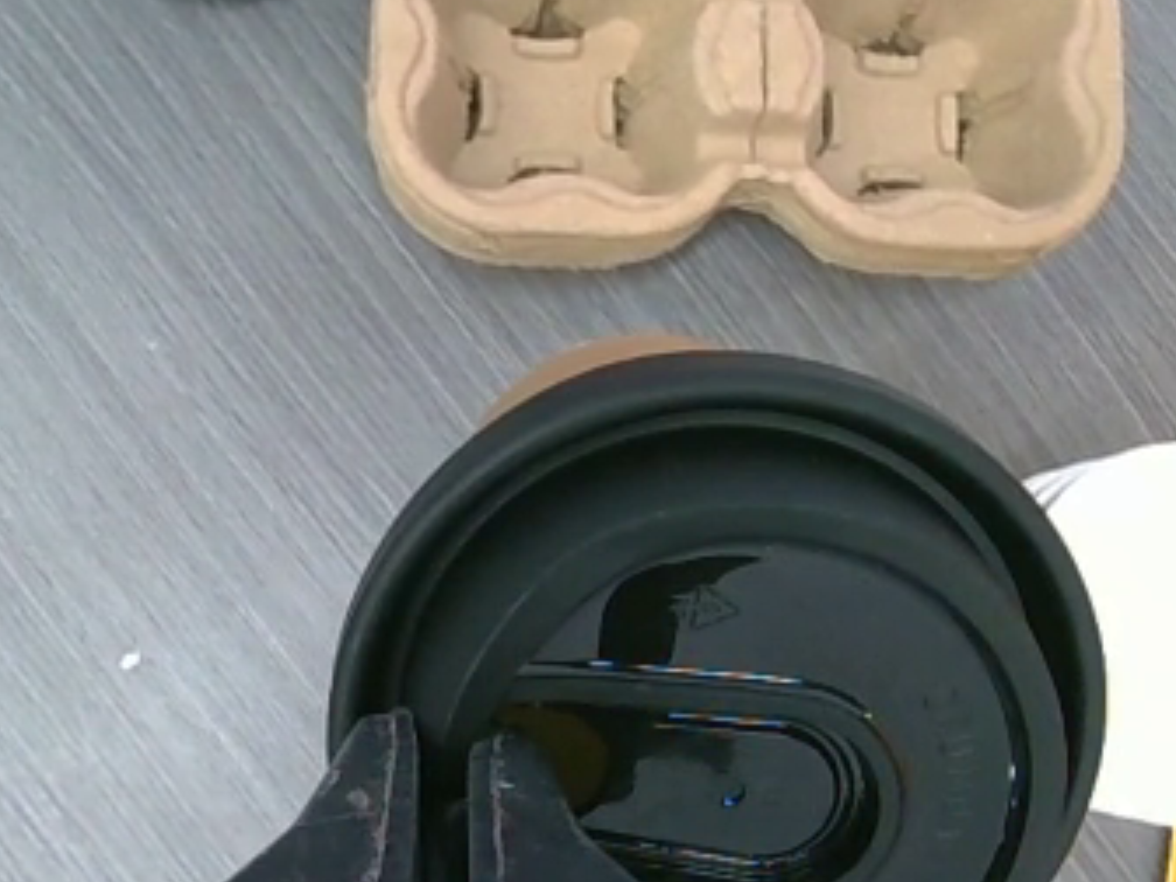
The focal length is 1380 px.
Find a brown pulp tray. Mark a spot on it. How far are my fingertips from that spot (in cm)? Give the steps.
Where the fingertips would meet: at (452, 752), depth ~ 14.9 cm
Brown pulp tray: at (607, 64), depth ~ 41.5 cm
Ahead = object depth - fingertip depth = 41.5 - 14.9 = 26.6 cm
Right of the fingertips ~ 4.2 cm
Down from the fingertips ~ -17.6 cm
Distance = sqrt(ahead**2 + right**2 + down**2) = sqrt(26.6**2 + 4.2**2 + (-17.6)**2) = 32.2 cm
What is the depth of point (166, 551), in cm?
41.7
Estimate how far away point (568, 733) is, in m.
0.147
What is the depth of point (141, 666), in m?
0.414
